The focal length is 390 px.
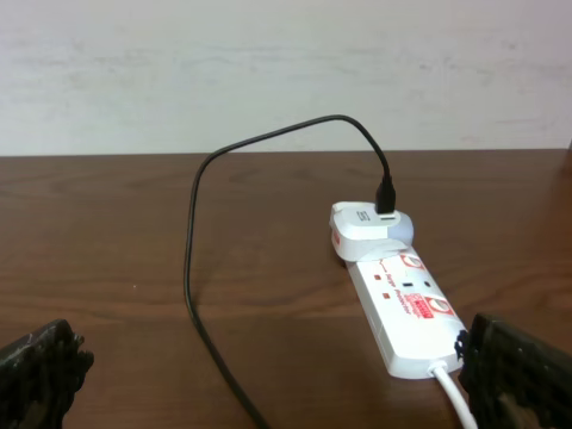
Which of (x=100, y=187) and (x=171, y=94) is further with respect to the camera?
(x=171, y=94)

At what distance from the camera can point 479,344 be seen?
93 mm

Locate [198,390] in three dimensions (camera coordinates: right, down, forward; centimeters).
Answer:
(-5.9, 11.9, 25.7)

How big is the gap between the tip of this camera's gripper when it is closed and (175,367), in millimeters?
206

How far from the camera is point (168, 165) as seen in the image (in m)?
0.561

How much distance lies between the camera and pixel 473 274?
37.4cm

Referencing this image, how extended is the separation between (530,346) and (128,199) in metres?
0.468

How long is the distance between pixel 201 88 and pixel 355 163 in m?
0.248

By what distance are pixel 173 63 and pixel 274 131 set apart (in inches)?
6.87

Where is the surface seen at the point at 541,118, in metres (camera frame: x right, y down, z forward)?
(0.403, -0.152, 0.631)

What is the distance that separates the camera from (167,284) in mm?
346

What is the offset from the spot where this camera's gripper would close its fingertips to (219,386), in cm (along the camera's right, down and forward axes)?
(-3.9, 8.3, 16.6)

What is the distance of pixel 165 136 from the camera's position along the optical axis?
22.80 inches

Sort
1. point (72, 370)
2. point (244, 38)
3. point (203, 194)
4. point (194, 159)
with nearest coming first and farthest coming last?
point (72, 370) < point (203, 194) < point (244, 38) < point (194, 159)

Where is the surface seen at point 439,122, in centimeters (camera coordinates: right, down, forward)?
(23.8, -14.5, 61.7)

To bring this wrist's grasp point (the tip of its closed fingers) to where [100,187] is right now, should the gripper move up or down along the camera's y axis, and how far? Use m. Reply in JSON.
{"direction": "up", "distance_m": 0.070}

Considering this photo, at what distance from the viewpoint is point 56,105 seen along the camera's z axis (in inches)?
21.12

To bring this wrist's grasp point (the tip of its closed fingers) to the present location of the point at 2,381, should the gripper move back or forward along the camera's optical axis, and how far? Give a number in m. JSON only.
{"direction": "back", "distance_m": 0.028}

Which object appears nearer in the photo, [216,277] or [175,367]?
[175,367]

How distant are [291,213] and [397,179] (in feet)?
0.584

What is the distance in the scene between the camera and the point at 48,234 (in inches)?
16.04

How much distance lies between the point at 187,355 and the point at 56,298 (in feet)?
0.457

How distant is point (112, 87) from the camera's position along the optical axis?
0.533 meters

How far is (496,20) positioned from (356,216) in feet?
1.311

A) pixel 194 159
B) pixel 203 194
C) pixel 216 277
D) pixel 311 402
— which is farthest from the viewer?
pixel 194 159

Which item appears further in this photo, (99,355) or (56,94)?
(56,94)

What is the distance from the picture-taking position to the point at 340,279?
0.358 metres
